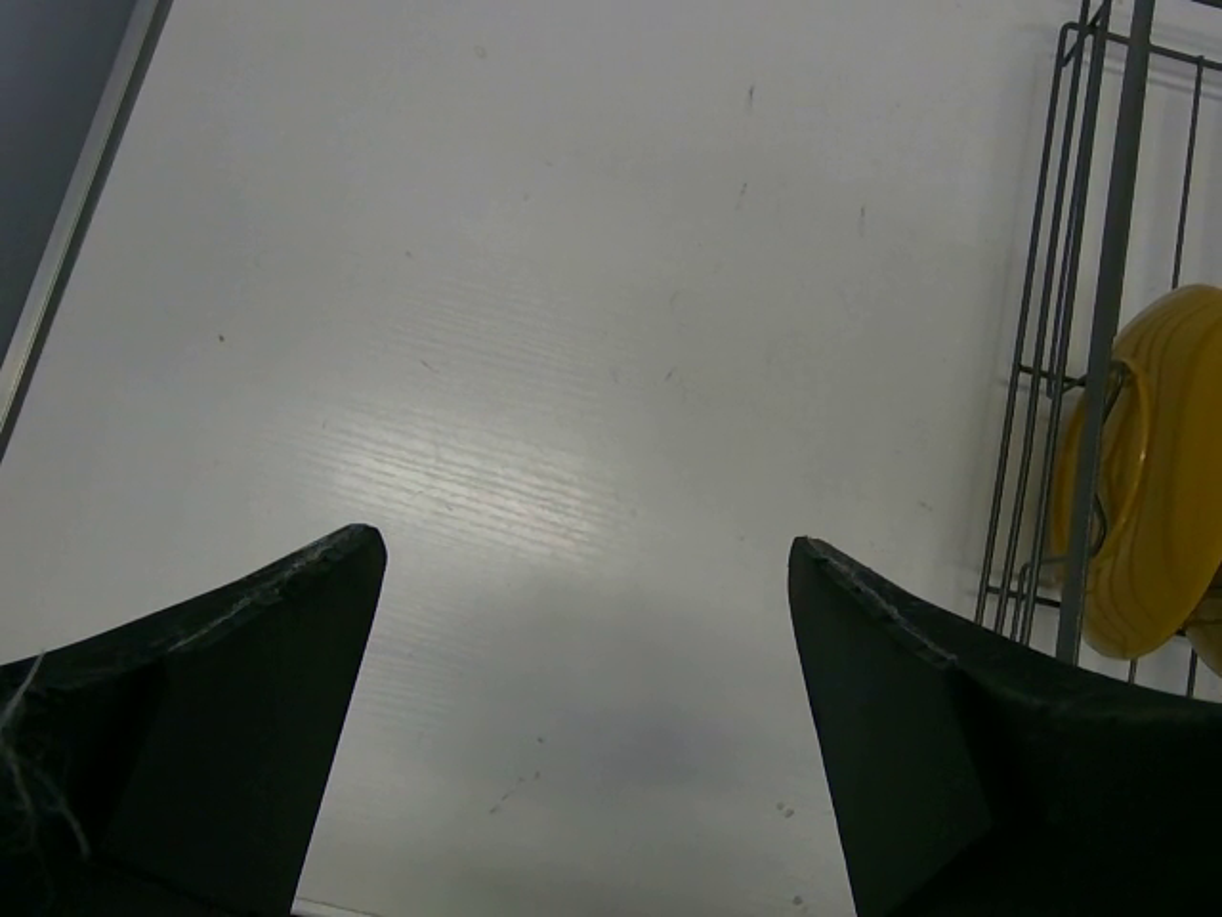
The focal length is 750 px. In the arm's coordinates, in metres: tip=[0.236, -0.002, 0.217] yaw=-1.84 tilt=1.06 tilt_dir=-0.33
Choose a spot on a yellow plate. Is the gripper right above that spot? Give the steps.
Yellow plate: pixel (1165, 478)
Where the gripper would land: (555, 577)
Error right in the picture ≈ 0.203 m
Error up in the picture ≈ 0.031 m
Picture right, in the arm's axes = (cos(yaw), sin(yaw)) = (cos(-1.84), sin(-1.84)) = (-0.266, -0.964)
Picture up, in the arm's axes = (-sin(yaw), cos(yaw)) = (0.964, -0.266)
Move = error right · picture right + error up · picture up = 0.203 · (-0.266, -0.964) + 0.031 · (0.964, -0.266) = (-0.024, -0.204) m
Target = tip + move = (0.236, -0.002) + (-0.024, -0.204) = (0.212, -0.206) m
Length of the move = √((-0.024)² + (-0.204)²) = 0.205 m
Lined up (within 0.02 m)? 0.205 ≥ 0.02, so no
